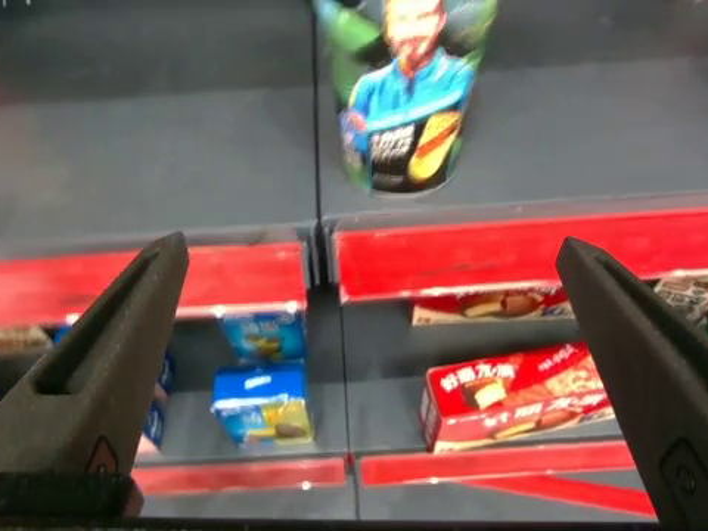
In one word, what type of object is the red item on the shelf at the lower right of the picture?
Box
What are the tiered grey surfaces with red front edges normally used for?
Displaying and storing products
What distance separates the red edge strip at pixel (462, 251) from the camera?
10.2 inches
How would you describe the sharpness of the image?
Somewhat blurry
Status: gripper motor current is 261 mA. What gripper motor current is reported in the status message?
The reported gripper motor current is 261 mA.
